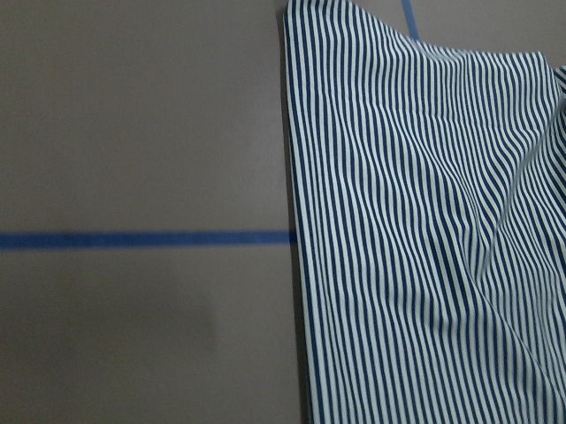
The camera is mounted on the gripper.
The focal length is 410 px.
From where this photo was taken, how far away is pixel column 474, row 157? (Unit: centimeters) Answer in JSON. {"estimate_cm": 34.7}
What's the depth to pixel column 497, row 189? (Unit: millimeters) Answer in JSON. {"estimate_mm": 342}
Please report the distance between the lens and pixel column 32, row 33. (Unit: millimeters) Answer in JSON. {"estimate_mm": 255}
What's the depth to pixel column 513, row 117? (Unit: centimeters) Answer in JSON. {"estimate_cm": 37.4}
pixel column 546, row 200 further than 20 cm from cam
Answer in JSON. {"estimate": true}
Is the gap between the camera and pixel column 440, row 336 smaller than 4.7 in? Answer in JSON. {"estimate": false}
